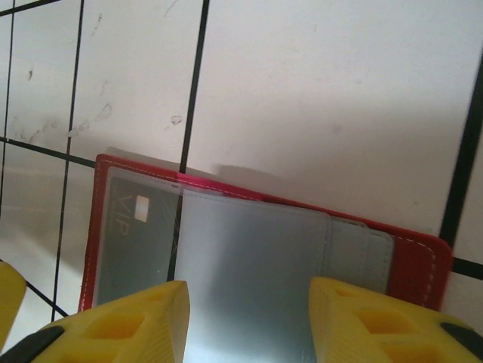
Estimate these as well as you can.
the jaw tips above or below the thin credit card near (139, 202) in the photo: below
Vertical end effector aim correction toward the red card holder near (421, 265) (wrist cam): up
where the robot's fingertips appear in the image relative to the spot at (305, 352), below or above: above
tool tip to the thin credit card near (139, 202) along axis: 0.05 metres
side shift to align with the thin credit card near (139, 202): 0.05 metres to the left
